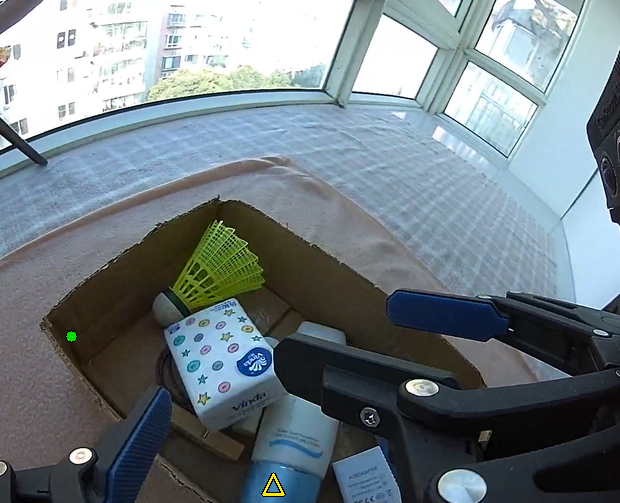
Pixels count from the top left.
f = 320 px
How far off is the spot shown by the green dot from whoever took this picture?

About 6.1 in from the camera.

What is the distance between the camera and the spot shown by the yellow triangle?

That's 5.4 in.

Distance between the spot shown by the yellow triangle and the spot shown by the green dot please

Roughly 6.0 in in a straight line.

